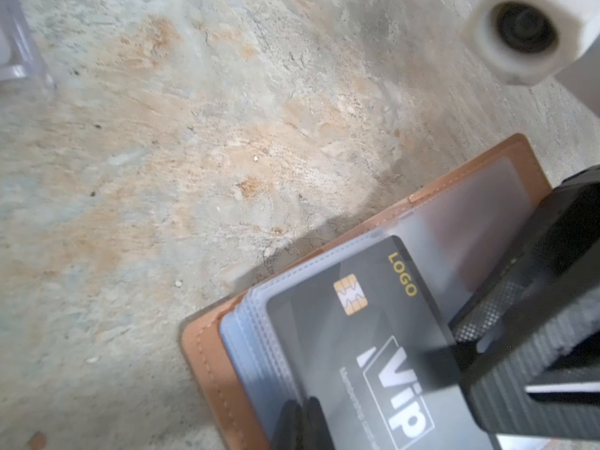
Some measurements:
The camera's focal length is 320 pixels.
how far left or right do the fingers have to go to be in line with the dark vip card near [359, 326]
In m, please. right by 0.017
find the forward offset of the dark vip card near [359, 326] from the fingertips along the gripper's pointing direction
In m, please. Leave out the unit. 0.011
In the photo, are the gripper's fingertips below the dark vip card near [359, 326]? yes
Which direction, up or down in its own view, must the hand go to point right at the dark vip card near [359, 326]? up
